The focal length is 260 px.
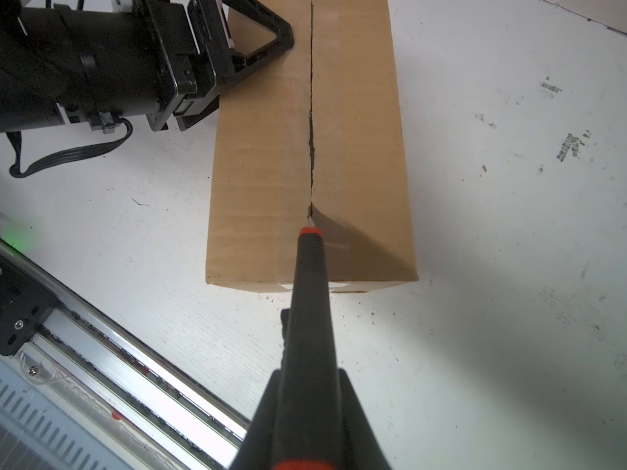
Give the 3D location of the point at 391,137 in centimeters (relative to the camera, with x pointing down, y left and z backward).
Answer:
(-6.4, -5.4, -18.4)

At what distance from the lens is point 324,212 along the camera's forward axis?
0.562 ft

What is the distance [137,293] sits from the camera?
0.316m

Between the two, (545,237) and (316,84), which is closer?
(316,84)

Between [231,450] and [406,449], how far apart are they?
188mm

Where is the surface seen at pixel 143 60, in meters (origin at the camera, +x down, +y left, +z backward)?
(-0.104, 0.108, -0.163)

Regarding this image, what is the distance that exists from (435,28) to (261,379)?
530mm

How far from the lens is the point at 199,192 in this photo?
1.130 feet

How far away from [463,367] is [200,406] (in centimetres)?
30.1

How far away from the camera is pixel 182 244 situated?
32.9 centimetres

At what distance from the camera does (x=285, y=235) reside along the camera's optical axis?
0.169 metres

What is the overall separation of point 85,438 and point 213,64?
374 millimetres

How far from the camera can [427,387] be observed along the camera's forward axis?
30.0 centimetres

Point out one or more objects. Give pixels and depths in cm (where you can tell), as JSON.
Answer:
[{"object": "express box", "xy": [260, 183], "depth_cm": 17.6}, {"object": "black cutter", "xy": [310, 285]}]

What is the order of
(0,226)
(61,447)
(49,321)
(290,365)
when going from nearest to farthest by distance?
1. (290,365)
2. (61,447)
3. (49,321)
4. (0,226)

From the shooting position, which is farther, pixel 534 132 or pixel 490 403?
pixel 534 132

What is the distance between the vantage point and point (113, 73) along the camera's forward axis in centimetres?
15.5

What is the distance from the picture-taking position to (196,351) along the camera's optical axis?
304 mm
